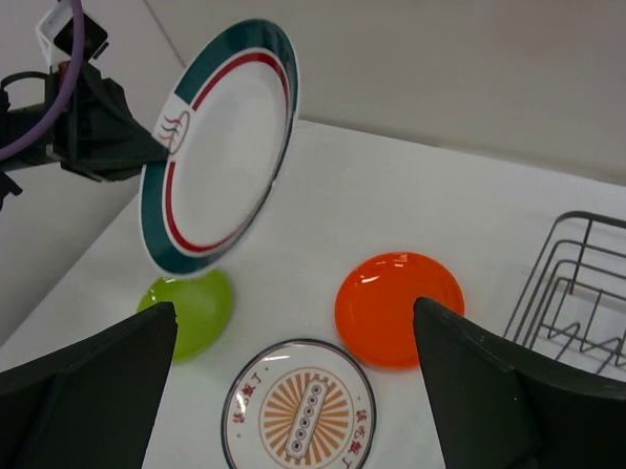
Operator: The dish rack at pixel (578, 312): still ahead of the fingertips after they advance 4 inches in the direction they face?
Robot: yes
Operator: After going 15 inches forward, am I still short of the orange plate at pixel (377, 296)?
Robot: no
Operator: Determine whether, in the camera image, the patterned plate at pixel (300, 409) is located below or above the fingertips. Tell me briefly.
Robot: In the camera image, the patterned plate at pixel (300, 409) is below the fingertips.
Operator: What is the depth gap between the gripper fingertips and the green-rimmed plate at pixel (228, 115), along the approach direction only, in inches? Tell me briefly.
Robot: Approx. 8.7 inches.
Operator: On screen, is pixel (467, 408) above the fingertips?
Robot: No.
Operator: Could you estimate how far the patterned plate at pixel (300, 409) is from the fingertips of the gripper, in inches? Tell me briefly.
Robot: roughly 14.1 inches
